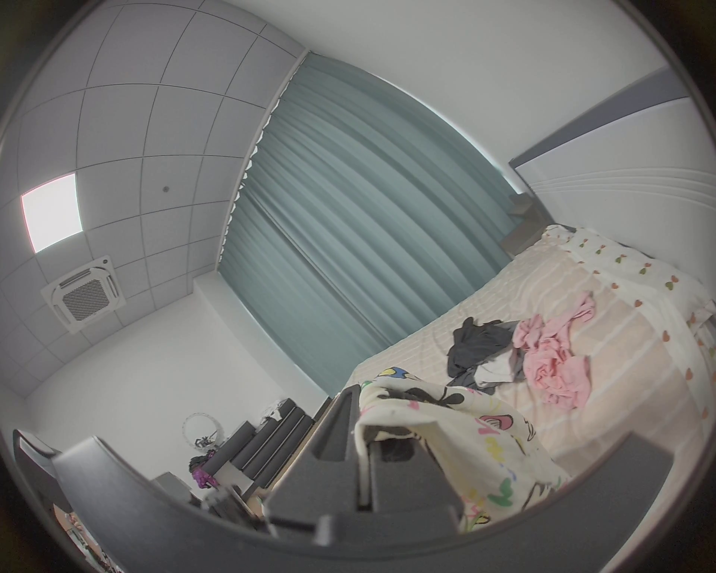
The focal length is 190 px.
Q: I'm trying to figure out how much farther back the point at [247, 411] is than the point at [411, 155]. Any idea?
A: approximately 3.3 feet
Q: Compute the depth difference, the point at [202, 249] minus the point at [388, 248].
A: approximately 2.4 feet
Q: Work out how far the point at [333, 391] is from the camera's viewpoint.
A: approximately 9.2 feet
Q: Distance of the point at [254, 346] from the lens?
A: approximately 8.7 feet
Q: Say how far the point at [388, 248] is from the point at [411, 155].
A: approximately 2.5 feet
